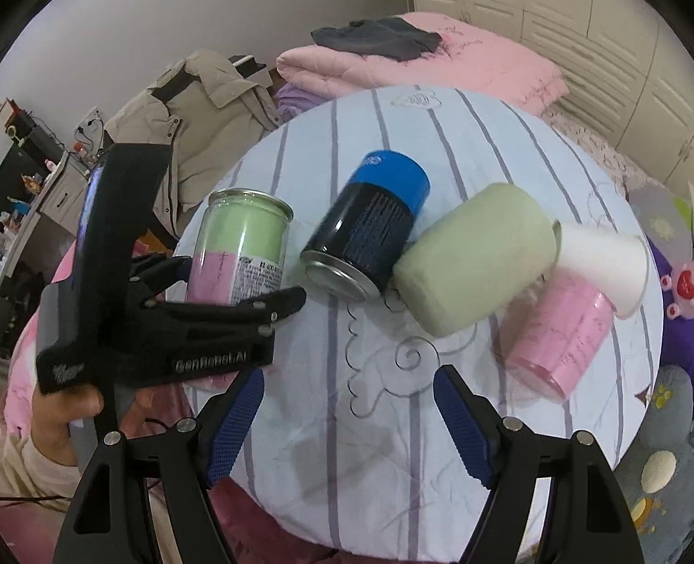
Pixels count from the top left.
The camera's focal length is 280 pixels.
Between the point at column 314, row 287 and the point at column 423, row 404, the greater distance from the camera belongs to the point at column 314, row 287.
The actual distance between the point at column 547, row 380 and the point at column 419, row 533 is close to fourteen centimetres.
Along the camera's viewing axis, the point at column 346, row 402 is nineteen centimetres out.
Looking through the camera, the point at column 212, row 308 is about fourteen centimetres away.
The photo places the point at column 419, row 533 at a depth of thirteen centimetres.
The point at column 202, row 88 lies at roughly fifty-nine centimetres from the camera.
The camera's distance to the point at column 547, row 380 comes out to thirteen centimetres.
